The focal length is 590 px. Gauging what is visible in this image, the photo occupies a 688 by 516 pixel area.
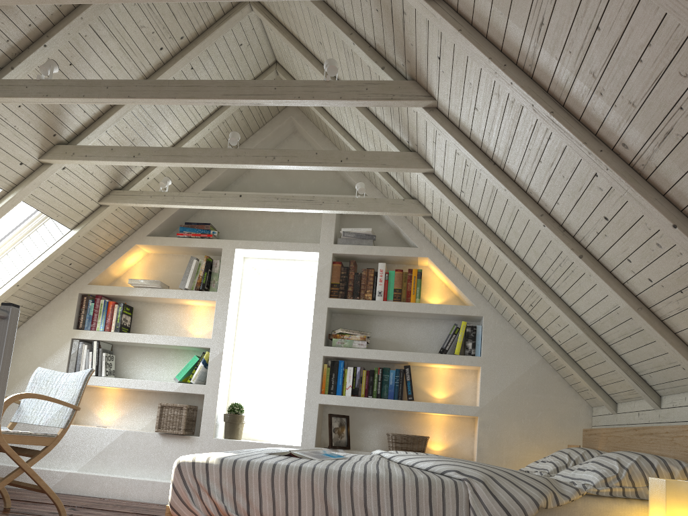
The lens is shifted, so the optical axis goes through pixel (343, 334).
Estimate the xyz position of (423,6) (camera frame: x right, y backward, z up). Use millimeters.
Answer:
(242, -1793, 997)

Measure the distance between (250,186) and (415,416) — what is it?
2.10 meters

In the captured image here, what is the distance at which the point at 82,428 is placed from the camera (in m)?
4.09

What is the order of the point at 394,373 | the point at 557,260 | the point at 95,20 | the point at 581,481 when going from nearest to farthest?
the point at 581,481 < the point at 557,260 < the point at 95,20 < the point at 394,373

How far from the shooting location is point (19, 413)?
3.25m

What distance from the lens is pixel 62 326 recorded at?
167 inches

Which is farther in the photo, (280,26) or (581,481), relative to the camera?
(280,26)

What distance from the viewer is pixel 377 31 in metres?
2.28

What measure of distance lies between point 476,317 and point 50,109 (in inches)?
108

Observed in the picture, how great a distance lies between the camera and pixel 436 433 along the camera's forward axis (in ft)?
13.1

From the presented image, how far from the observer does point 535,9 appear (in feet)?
4.79

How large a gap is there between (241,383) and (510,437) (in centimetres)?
191

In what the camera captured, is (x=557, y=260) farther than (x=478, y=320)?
No

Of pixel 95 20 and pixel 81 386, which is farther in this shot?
pixel 81 386

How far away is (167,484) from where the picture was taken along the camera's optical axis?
3.87 meters

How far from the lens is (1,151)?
2992 millimetres

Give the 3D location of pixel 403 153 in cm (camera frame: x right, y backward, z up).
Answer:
(29, -292, 90)

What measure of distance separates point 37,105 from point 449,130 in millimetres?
2043

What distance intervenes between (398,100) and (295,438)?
248cm

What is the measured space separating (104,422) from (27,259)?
49.4 inches

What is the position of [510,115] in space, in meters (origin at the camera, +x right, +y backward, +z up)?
(0.54, -1.93, 0.72)

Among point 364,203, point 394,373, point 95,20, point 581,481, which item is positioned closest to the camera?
point 581,481

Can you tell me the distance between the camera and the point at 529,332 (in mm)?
3597
